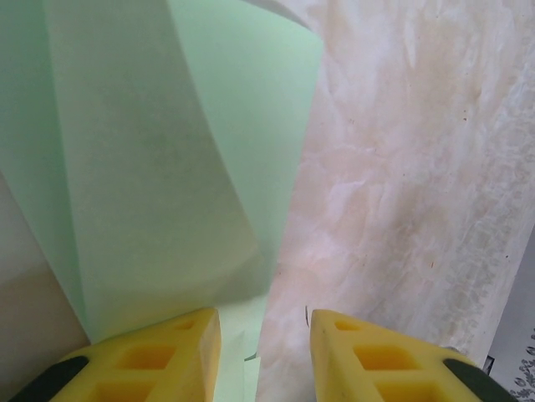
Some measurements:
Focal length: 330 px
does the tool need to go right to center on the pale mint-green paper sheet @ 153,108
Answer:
Nope
